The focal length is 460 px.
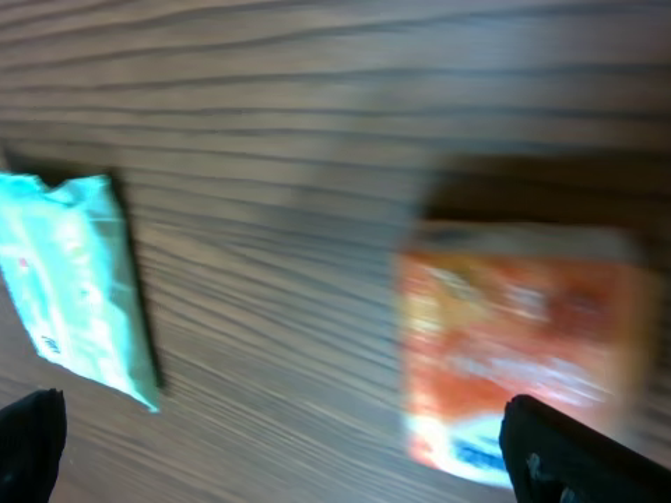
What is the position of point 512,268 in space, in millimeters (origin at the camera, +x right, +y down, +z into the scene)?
(40, 4, 107)

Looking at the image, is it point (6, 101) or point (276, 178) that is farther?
point (6, 101)

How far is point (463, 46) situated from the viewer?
0.110 m

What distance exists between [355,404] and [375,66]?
0.407ft

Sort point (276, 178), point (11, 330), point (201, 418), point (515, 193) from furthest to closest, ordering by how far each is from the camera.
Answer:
1. point (11, 330)
2. point (201, 418)
3. point (276, 178)
4. point (515, 193)

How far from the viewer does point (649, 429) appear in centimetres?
13.8

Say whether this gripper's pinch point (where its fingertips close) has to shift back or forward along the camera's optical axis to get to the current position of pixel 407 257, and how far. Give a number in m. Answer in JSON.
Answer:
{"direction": "forward", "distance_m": 0.020}

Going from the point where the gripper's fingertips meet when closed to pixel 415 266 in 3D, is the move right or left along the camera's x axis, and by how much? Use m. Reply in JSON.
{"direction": "right", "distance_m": 0.030}

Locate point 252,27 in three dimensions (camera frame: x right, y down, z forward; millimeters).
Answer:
(-24, -64, 126)

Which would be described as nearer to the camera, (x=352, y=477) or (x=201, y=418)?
(x=352, y=477)

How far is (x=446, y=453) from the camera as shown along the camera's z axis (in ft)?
0.437

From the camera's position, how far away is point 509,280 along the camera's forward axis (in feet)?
0.355

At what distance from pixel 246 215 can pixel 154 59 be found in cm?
6.0

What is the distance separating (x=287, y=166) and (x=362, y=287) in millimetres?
47

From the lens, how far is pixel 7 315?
0.886 feet

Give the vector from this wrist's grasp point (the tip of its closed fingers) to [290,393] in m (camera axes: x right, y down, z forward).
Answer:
(-0.009, 0.026, 0.098)

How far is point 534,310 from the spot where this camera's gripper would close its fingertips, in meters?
0.061

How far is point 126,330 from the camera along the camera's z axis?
0.638ft

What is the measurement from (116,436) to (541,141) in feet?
0.976

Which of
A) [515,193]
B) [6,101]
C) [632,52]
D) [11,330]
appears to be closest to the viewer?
[632,52]

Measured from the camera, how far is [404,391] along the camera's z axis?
0.167m

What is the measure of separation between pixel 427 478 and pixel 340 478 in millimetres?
42

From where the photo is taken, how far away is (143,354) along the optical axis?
21.0cm

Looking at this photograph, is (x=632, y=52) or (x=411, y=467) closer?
(x=632, y=52)

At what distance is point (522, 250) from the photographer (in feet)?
0.354

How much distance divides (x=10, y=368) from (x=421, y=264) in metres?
0.333

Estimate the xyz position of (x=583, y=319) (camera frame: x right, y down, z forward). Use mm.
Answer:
(55, 15, 107)
